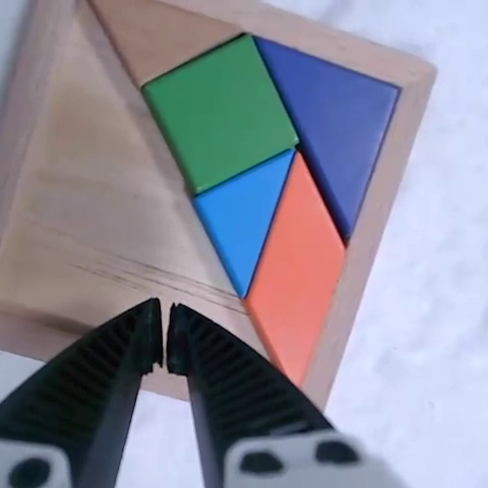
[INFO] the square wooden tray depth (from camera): 14 centimetres
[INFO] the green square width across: 3 centimetres
